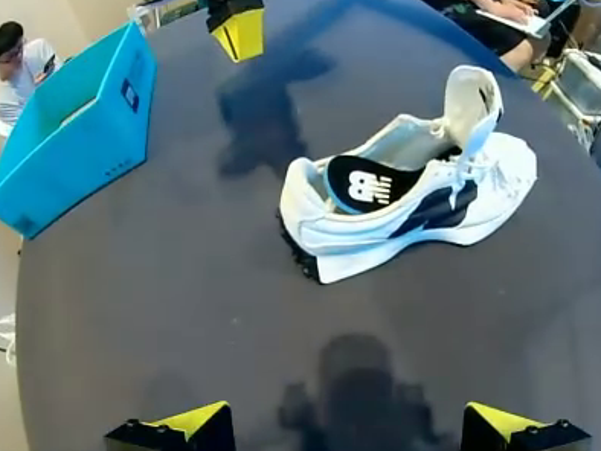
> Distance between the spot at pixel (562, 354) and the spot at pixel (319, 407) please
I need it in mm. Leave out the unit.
257
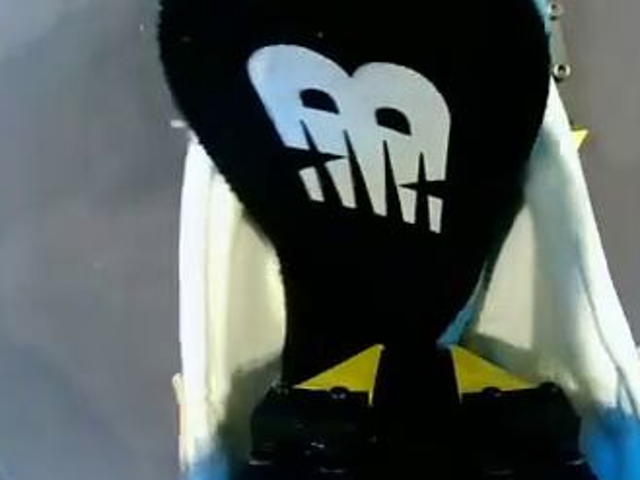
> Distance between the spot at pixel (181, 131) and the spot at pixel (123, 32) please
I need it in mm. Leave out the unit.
74
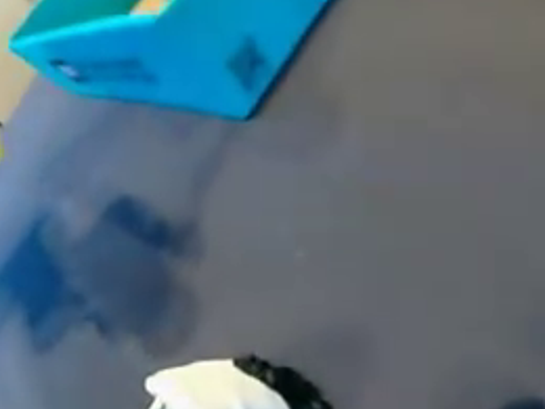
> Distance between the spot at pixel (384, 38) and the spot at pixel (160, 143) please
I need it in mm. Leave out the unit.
249
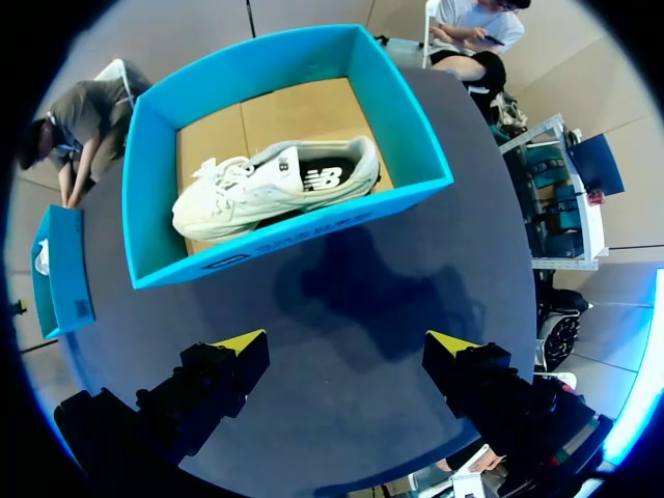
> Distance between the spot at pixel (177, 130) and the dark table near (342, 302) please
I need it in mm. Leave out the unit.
453
